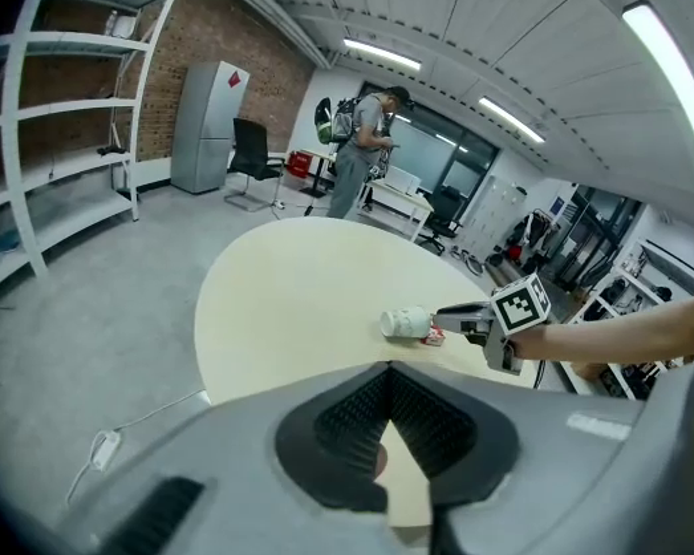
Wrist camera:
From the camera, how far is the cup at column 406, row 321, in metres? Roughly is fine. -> Roughly 0.40 metres
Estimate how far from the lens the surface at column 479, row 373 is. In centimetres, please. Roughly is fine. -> Roughly 39 centimetres
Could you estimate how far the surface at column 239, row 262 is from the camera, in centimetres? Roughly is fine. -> Roughly 44 centimetres
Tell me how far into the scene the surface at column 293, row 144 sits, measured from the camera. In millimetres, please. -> Roughly 4249 millimetres
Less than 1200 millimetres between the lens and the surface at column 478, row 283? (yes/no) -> No
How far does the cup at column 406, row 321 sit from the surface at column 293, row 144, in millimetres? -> Roughly 5257 millimetres
